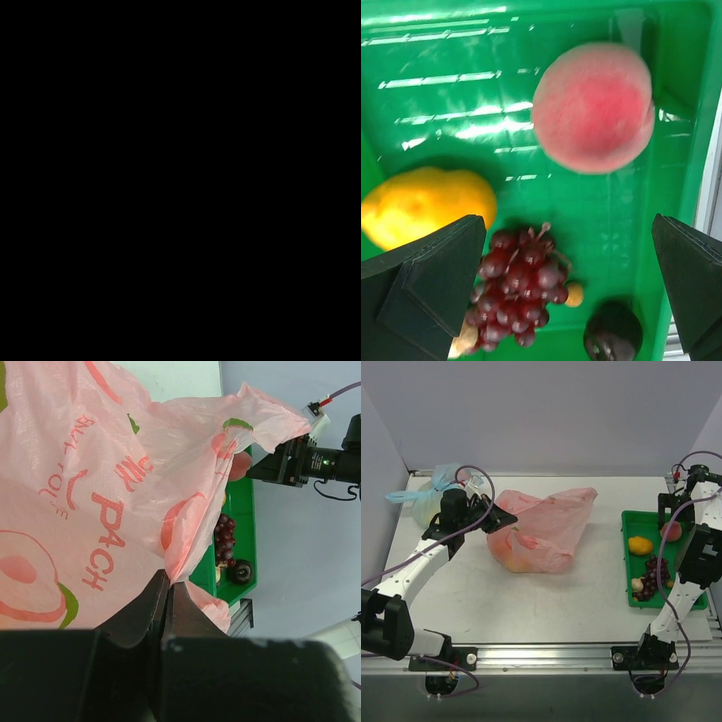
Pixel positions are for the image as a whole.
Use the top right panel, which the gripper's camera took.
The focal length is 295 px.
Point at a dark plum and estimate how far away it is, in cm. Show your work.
Position in the image: (613, 331)
Edge pixels: (585, 330), (642, 330)
Size in pixels = 642 - 585 = 57 px
Actual size: about 6.0 cm
Distance from the camera = focal length * actual size / size in pixels = 295 * 6.0 / 57 = 31.1 cm
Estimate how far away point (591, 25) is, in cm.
18.2
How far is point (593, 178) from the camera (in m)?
0.246
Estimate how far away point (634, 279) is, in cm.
32.0
